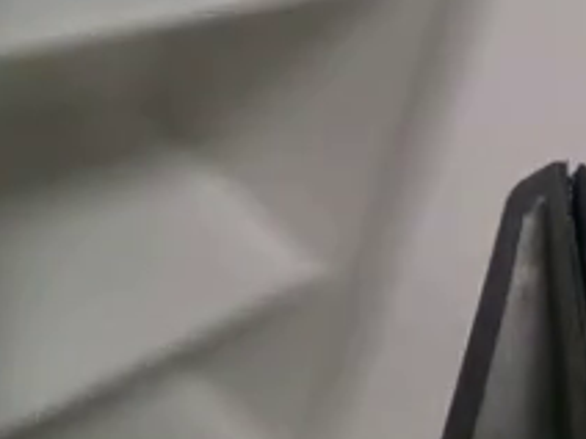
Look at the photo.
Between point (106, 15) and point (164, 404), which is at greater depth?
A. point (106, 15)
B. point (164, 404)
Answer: B. point (164, 404)
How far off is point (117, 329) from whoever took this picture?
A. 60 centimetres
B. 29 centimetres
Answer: B. 29 centimetres
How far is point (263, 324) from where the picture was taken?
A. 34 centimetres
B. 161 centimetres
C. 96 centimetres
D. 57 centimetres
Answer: A. 34 centimetres
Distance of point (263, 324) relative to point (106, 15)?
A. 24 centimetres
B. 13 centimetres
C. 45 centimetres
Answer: B. 13 centimetres
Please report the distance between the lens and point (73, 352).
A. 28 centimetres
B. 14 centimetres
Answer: A. 28 centimetres
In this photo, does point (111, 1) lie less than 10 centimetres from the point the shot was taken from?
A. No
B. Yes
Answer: A. No
